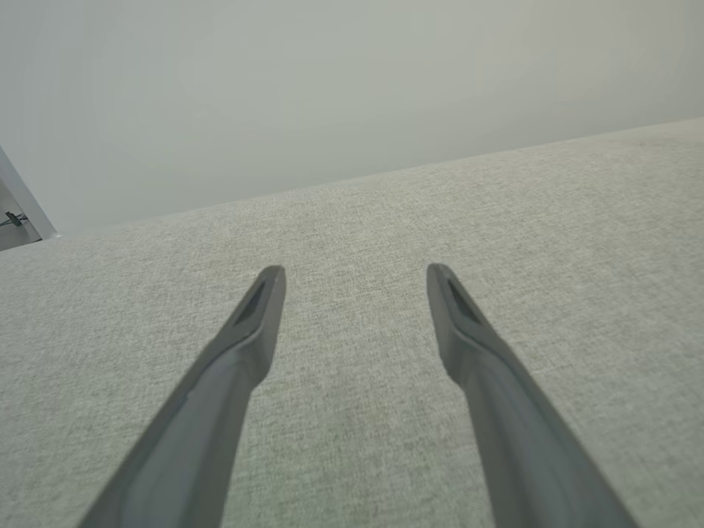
Next, the distance between the plain pale wall at column 342, row 96 and point column 538, row 330. In mm, please.
Answer:
My estimate is 418 millimeters.
Is the camera more than 90 millimeters away from point column 251, row 430?
Answer:
Yes.
Tell me how far into the scene point column 151, row 37 sits, measured from the camera. In mm, please.
Answer:
The camera is 398 millimeters from point column 151, row 37.
How far from the camera would you say point column 167, row 170 is? In mm, please.
Answer:
Its depth is about 498 millimeters.
How much farther than point column 17, row 390 is the plain pale wall at column 342, row 96 from the camera? In mm, please.
Answer:
The plain pale wall at column 342, row 96 sits 318 millimeters further back.
Determine whether point column 75, row 331 is positioned farther from the camera than point column 538, row 330.
Answer:
Yes.
